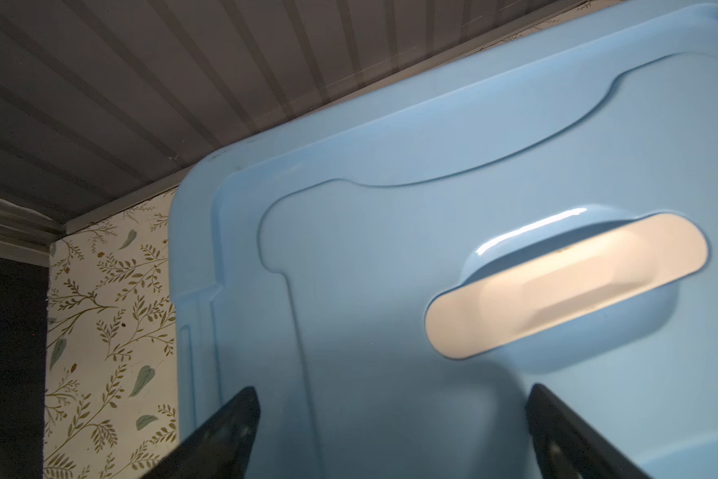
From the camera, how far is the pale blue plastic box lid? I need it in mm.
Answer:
It's about 131 mm away.
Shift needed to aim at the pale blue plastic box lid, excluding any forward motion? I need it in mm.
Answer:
That's 111 mm right and 81 mm up.
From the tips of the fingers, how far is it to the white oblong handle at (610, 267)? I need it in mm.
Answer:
Something like 98 mm.
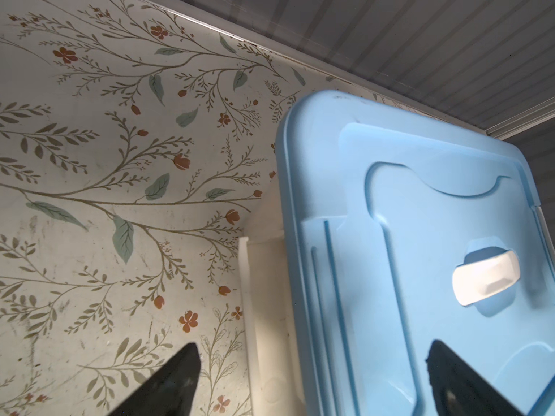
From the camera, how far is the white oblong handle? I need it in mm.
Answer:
It's about 181 mm away.
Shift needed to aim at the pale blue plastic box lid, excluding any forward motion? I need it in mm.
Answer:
That's 61 mm right and 31 mm up.
